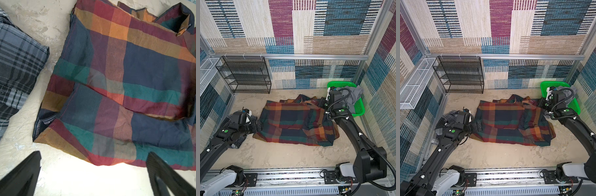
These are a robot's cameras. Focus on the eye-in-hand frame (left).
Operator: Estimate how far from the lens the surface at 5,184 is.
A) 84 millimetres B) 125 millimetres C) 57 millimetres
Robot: C)
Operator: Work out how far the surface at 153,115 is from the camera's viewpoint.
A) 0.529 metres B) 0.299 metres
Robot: B)
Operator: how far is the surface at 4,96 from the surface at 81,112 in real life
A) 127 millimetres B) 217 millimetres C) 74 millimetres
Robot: A)
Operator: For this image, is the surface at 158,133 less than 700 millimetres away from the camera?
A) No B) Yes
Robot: B)
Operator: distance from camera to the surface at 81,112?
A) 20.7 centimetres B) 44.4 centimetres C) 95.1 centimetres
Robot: A)
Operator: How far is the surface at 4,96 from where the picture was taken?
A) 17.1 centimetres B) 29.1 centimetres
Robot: A)
